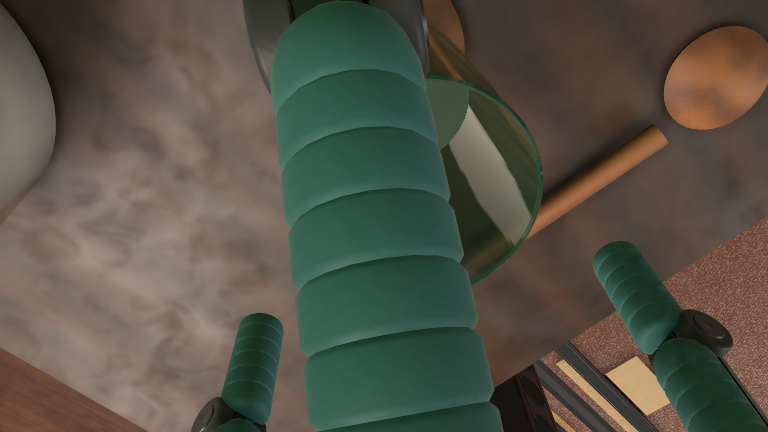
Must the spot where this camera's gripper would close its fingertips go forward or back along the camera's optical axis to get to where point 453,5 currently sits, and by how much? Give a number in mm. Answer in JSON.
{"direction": "forward", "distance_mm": 112}

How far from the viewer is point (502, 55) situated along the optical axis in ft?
0.990

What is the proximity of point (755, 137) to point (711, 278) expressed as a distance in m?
1.281

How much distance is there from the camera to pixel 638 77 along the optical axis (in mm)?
311

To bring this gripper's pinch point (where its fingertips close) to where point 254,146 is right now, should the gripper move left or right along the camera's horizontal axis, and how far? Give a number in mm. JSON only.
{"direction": "left", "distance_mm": 83}

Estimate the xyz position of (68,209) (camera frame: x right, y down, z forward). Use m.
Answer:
(-0.189, -0.004, 0.336)

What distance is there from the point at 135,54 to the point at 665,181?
313mm

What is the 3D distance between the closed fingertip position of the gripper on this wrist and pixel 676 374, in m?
0.085

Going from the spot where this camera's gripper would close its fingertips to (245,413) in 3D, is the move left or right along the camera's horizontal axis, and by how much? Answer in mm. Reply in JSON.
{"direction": "left", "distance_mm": 51}

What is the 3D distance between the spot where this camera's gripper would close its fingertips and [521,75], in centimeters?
16.5

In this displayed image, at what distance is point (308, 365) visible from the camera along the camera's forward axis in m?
0.046

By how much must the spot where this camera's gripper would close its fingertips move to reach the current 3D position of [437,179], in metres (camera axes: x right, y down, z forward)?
(-0.004, -0.001, -0.125)

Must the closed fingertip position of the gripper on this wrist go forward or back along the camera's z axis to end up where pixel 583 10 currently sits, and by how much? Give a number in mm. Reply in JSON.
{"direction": "forward", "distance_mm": 116}

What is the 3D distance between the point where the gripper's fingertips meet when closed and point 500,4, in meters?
0.163

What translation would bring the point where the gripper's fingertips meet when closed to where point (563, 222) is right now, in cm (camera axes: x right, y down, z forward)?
(10.5, 0.7, 18.1)

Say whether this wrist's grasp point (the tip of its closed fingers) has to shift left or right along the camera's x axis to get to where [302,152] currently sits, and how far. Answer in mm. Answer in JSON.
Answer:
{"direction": "left", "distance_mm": 16}

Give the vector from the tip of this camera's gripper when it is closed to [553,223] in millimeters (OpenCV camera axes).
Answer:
(98, 7, 181)

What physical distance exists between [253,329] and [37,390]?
171.0 centimetres

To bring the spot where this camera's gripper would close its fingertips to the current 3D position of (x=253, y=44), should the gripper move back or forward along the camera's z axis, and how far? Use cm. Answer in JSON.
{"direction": "back", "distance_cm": 11.8}

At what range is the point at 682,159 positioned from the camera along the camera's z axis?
338mm
